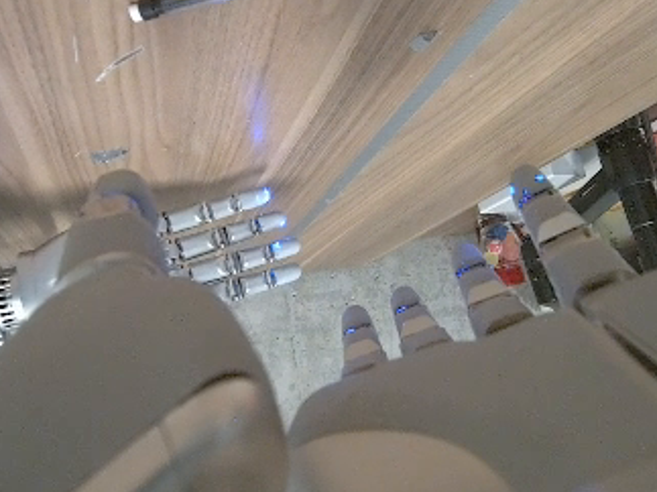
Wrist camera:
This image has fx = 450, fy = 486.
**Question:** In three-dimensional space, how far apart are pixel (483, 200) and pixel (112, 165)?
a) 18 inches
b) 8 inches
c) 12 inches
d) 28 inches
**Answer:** a) 18 inches

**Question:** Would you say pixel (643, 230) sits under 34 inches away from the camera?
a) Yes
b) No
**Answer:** a) Yes

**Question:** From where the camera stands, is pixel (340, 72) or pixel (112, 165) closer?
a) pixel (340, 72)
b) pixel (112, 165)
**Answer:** a) pixel (340, 72)

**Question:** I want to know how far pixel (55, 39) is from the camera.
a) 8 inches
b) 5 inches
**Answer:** a) 8 inches

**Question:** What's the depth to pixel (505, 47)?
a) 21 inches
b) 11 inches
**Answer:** b) 11 inches

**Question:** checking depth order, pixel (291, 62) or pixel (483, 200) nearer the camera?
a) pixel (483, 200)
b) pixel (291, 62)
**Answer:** b) pixel (291, 62)

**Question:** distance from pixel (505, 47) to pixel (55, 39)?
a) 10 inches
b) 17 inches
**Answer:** a) 10 inches

